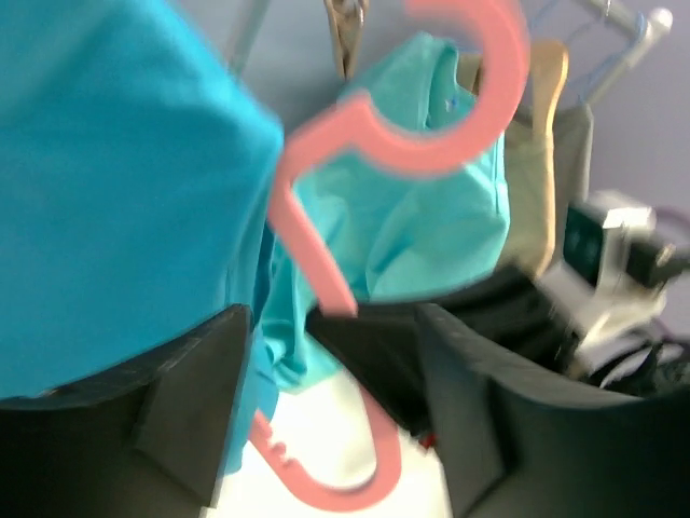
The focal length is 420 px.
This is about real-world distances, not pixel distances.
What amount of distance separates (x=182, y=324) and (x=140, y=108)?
0.310 ft

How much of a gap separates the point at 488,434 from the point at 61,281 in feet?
0.596

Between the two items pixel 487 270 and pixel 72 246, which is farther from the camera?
pixel 487 270

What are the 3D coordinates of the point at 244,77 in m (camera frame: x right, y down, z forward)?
(-0.166, -0.300, 0.670)

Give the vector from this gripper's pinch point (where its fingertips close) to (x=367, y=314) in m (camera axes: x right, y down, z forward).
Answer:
(0.016, 0.009, 0.068)

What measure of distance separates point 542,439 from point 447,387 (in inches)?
2.05

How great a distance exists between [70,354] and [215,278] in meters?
0.075

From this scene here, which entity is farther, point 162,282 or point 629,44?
point 629,44

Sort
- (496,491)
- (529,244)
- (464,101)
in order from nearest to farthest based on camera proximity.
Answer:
(496,491) → (529,244) → (464,101)

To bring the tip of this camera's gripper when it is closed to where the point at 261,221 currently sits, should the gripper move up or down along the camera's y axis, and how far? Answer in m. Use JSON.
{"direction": "up", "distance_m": 0.036}

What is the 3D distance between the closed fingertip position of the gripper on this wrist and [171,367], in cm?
6.9

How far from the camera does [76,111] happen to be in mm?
156

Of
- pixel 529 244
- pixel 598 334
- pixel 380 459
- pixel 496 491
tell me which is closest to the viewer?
pixel 496 491

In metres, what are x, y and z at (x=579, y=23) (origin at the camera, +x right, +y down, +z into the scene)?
(0.307, -0.321, 0.554)

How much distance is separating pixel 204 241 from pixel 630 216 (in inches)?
7.95

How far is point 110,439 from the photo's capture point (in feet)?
0.209

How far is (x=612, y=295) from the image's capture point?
0.204m

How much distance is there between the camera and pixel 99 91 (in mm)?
154

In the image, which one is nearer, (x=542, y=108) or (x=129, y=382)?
(x=129, y=382)

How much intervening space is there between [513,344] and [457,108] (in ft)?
1.342

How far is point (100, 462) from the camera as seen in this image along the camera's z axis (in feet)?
0.202

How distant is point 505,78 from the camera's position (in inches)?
6.47

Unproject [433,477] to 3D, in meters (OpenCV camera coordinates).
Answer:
(0.120, 0.297, 0.587)

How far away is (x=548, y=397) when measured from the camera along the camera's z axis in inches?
2.61

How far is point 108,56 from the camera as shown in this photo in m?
0.149

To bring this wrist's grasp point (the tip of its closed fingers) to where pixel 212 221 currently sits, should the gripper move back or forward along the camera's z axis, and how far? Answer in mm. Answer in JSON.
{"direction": "forward", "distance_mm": 33}

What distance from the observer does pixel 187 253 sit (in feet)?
0.613
